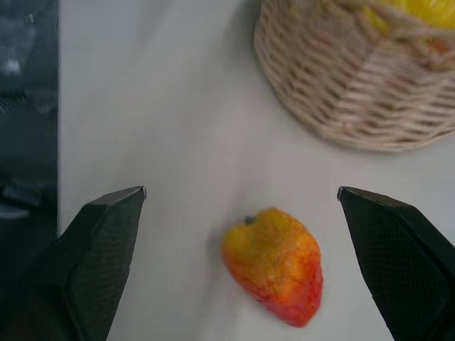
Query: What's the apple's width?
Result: That'd be about 6.1cm.
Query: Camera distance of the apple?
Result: About 13.9cm.
